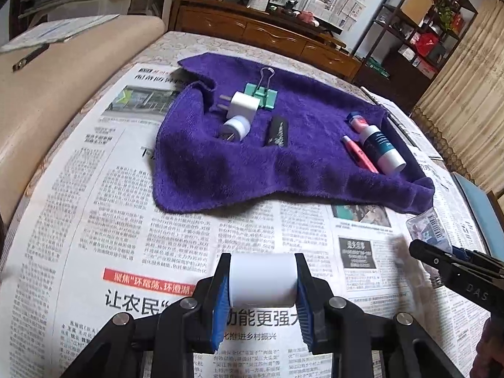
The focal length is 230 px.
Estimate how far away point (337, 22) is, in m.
1.531
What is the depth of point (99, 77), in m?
0.197
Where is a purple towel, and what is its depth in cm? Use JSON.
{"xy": [200, 171], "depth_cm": 15.3}
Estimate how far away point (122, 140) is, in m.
0.172
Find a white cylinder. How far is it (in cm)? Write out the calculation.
Location: (260, 280)
Edges: (229, 280), (297, 280)
Size in the image = 297 - 229 = 68 px
True size: about 3.0 cm
Distance = focal length * true size / size in the image = 230 * 3.0 / 68 = 10.1 cm
